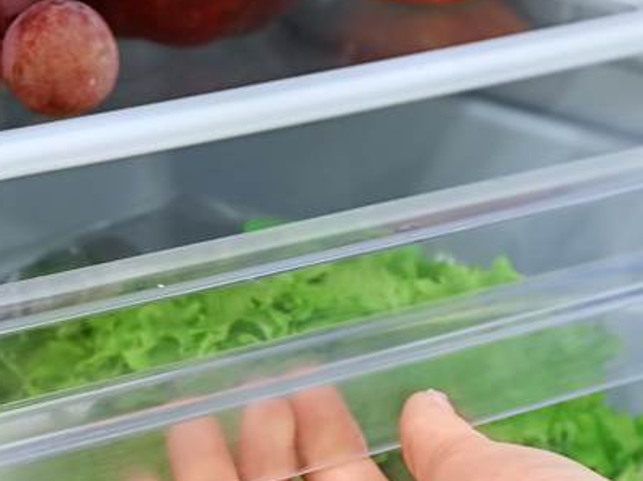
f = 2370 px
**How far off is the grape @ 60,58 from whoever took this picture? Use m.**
0.534 metres

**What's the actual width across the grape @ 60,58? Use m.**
0.026 metres

